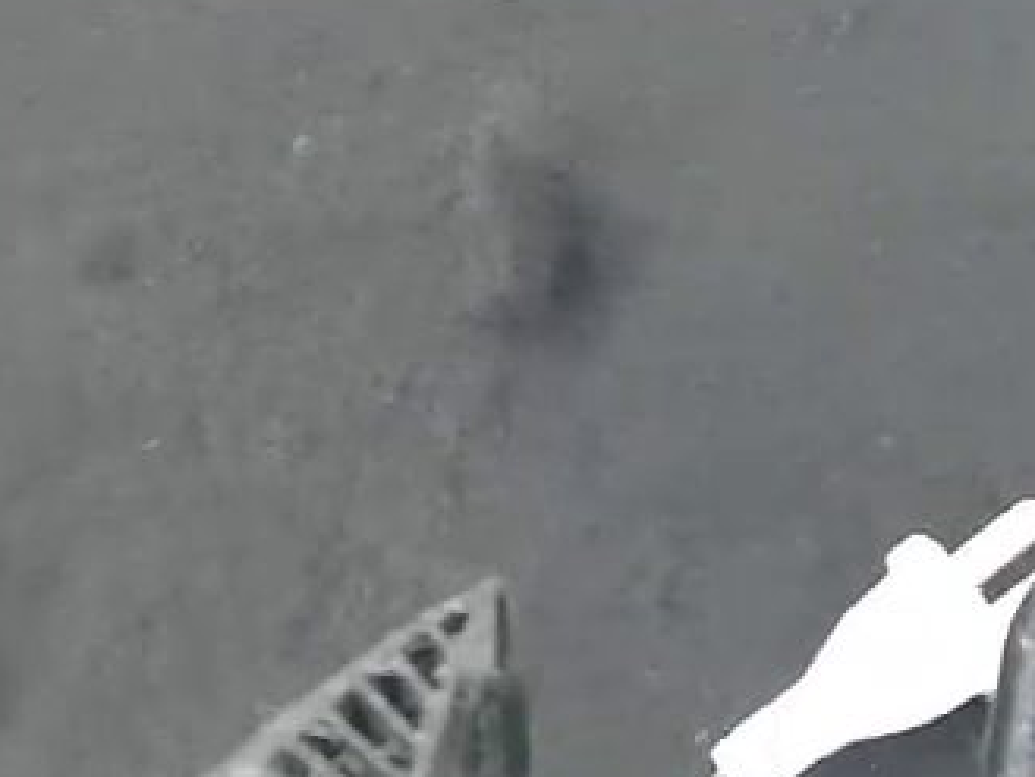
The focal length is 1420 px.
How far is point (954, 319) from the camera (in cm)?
21.4
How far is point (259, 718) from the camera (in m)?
0.197
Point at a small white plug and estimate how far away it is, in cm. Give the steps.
Location: (910, 652)
Edges: (851, 610), (958, 707)
Size in pixels = √((958 - 851)² + (707 - 610)²) = 144 px
True size ≈ 1.9 cm
Distance from the camera = focal length · true size / size in pixels = 1420 · 1.9 / 144 = 18.7 cm
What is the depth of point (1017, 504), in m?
0.203
